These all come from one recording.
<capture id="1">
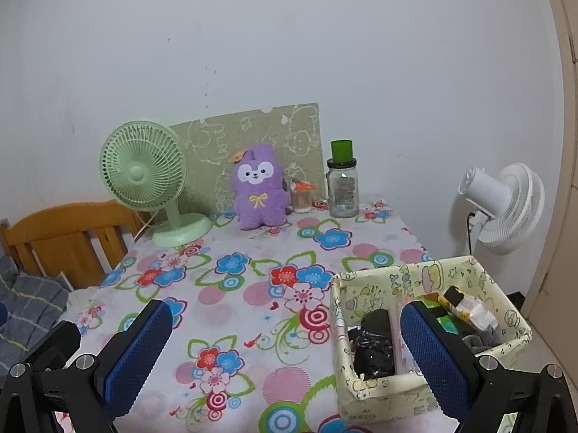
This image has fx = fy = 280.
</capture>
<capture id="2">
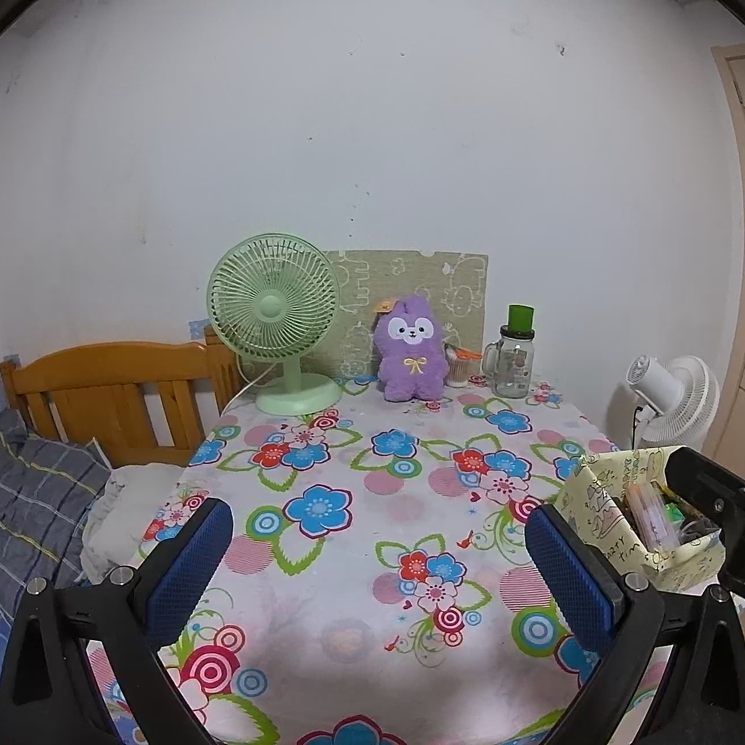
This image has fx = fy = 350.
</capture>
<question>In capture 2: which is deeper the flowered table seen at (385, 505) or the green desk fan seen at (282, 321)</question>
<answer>green desk fan</answer>
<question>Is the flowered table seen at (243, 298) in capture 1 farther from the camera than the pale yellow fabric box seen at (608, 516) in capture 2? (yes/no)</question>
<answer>Yes</answer>
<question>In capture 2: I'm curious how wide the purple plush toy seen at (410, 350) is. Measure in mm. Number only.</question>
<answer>133</answer>
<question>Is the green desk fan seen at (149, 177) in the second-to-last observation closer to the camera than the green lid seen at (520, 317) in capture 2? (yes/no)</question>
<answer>Yes</answer>
